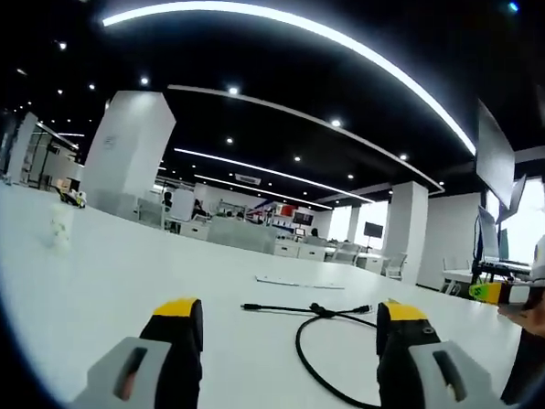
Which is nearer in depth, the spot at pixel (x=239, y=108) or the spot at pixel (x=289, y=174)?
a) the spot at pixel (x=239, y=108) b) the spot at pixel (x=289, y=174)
a)
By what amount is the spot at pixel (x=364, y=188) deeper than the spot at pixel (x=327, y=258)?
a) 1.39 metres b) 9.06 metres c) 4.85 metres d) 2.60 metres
d)
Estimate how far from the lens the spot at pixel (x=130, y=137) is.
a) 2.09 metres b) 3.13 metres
a)
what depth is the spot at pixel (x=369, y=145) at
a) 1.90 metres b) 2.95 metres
b)
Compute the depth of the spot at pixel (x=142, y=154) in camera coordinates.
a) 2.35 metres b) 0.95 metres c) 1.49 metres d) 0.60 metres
a)
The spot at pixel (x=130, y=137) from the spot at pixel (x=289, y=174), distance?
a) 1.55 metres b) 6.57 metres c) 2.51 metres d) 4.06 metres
d)
